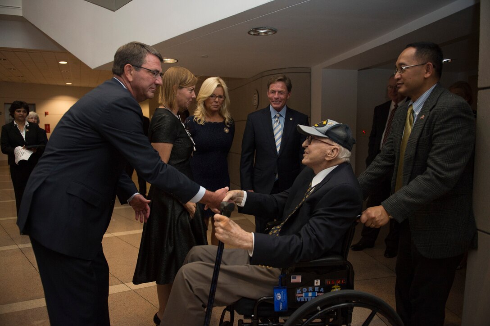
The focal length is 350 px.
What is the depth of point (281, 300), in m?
1.53
